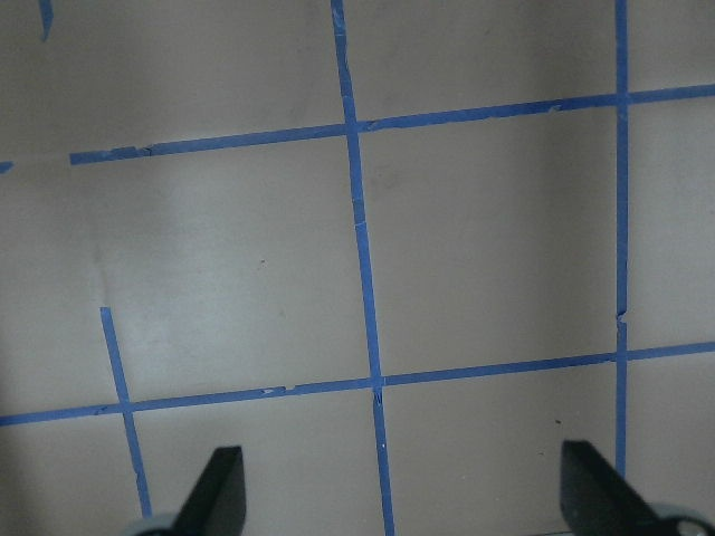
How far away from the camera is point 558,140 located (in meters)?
0.459

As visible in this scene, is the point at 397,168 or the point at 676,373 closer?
the point at 397,168

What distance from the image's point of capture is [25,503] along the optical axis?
20.79 inches

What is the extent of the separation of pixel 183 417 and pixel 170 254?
163 millimetres

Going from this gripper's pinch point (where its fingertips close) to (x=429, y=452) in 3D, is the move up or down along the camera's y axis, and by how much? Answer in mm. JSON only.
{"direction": "down", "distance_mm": 128}

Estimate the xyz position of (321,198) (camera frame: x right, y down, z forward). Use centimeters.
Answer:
(-3.5, -6.3, 46.7)

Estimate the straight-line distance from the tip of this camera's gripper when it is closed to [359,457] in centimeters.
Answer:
38.4

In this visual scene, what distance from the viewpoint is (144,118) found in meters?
0.452

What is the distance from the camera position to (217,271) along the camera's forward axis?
48.0 centimetres

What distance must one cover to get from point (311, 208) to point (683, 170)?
13.23 inches

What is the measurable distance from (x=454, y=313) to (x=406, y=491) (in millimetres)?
194

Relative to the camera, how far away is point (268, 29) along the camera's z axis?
0.437m

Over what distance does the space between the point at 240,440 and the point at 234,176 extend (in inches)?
10.16

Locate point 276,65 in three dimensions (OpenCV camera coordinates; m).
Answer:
(-0.071, -0.173, 0.443)

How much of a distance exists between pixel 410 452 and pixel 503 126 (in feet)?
1.065

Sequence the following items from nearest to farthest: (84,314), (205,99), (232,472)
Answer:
(232,472) < (205,99) < (84,314)

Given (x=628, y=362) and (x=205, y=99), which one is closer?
(x=205, y=99)

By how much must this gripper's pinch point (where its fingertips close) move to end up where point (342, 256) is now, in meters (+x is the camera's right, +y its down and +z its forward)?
(-0.028, -0.069, 0.318)

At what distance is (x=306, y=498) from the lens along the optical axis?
53.0 centimetres

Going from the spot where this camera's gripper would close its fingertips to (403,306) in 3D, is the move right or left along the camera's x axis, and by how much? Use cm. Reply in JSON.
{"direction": "right", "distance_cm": 3.0}

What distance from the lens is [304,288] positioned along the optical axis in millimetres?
484

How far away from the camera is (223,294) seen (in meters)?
0.485

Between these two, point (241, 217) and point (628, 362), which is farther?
point (628, 362)

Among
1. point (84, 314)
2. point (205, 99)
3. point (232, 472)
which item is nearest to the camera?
point (232, 472)

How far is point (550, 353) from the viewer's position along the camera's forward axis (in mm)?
500

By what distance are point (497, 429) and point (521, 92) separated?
32.0cm

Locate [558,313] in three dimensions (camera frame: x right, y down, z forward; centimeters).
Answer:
(18.7, 4.3, 49.2)
